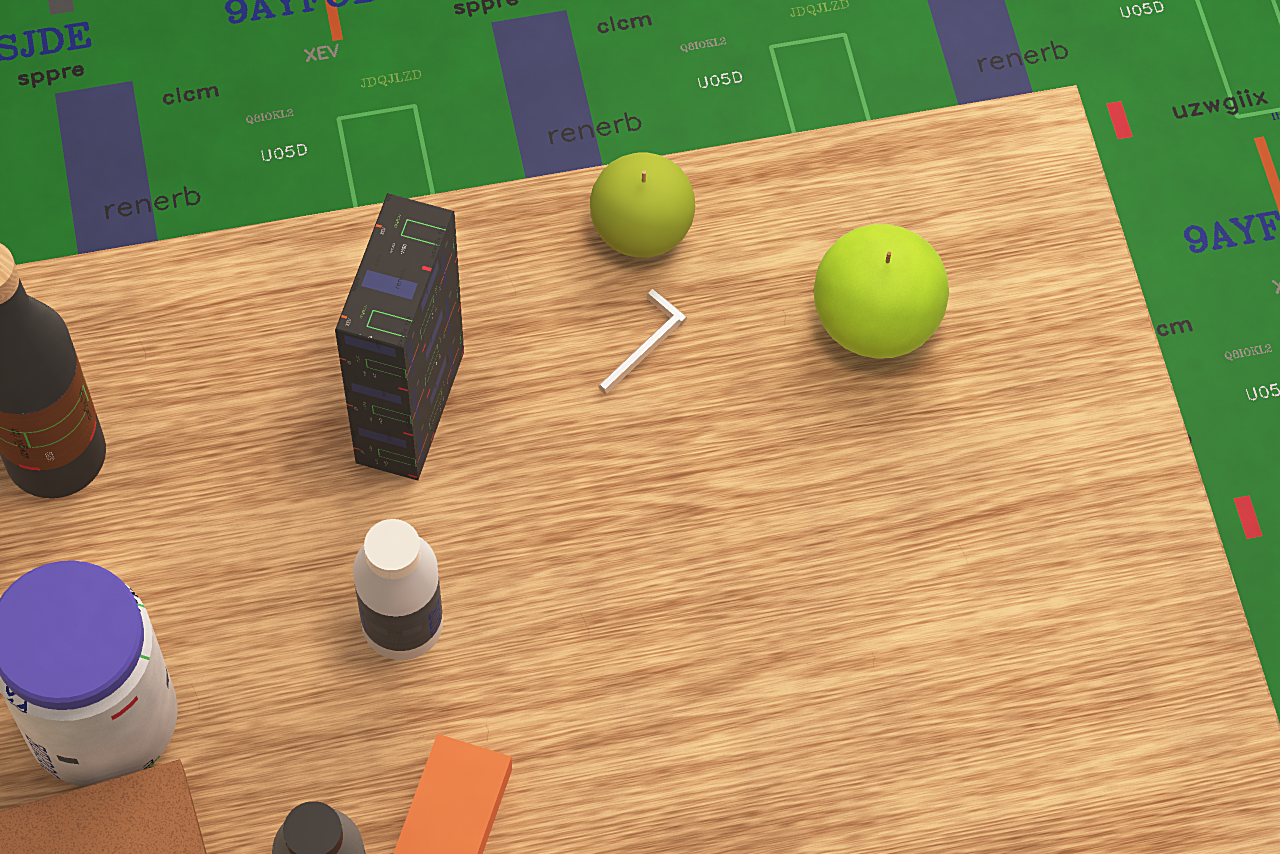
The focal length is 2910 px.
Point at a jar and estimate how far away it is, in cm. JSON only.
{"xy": [84, 673], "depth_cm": 151.2}
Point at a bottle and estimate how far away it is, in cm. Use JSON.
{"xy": [398, 591], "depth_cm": 158.5}
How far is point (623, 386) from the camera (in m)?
1.743
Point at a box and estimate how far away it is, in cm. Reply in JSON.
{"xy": [401, 336], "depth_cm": 155.9}
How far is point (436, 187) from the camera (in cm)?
252.5
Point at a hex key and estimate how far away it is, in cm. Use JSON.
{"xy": [648, 343], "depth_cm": 174.8}
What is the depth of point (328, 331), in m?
1.754
